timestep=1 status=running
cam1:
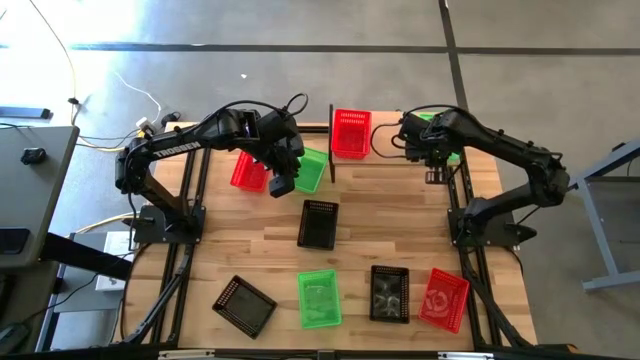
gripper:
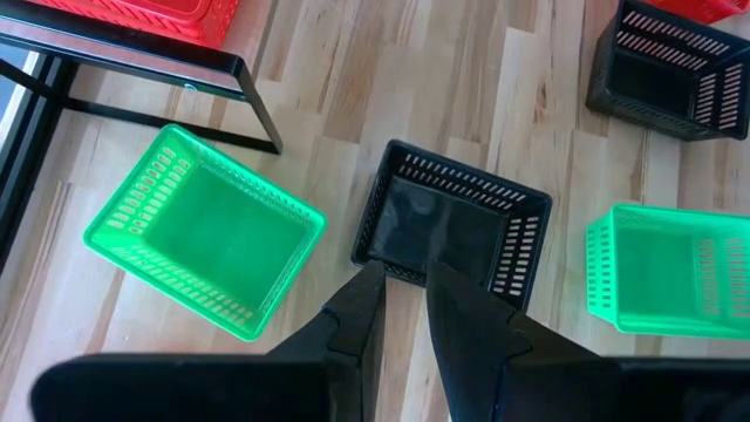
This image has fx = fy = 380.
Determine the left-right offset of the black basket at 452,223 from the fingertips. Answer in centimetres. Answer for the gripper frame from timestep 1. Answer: 6.3 cm right.
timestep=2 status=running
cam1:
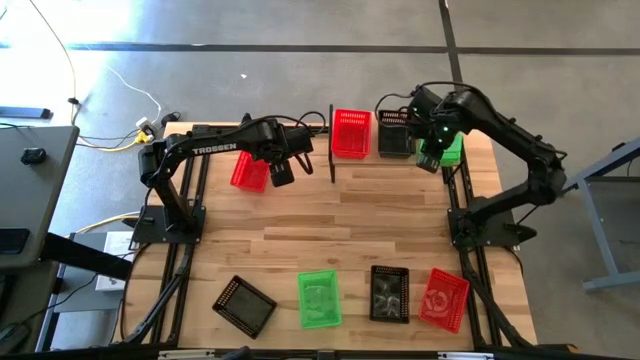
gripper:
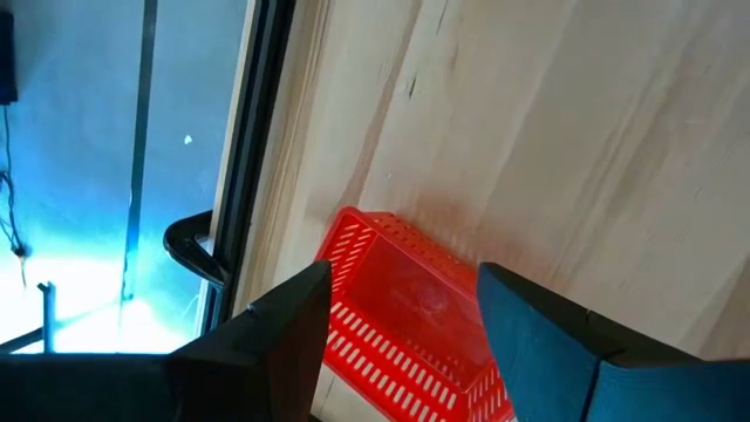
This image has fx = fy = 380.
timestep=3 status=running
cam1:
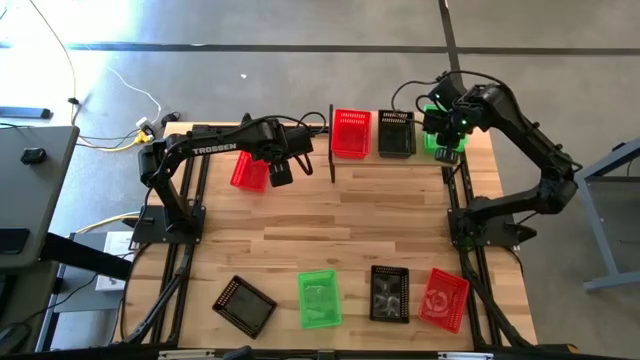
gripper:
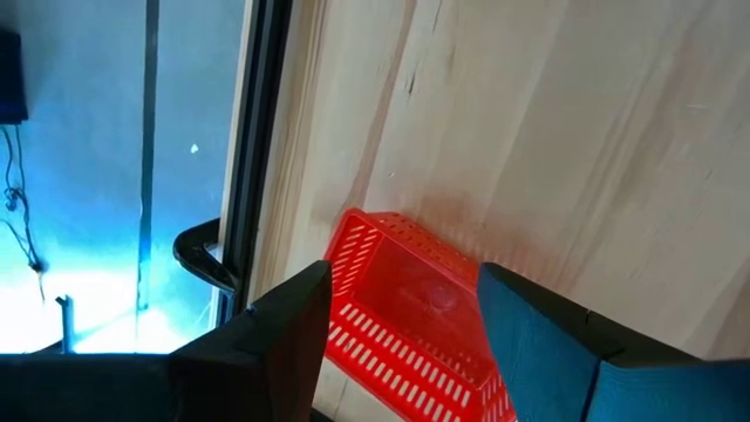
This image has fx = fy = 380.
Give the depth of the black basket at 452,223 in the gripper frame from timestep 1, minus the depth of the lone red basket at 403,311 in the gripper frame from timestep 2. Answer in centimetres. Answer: 8.2 cm.
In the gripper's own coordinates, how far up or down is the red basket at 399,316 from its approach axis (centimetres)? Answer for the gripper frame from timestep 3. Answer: 12.6 cm down.
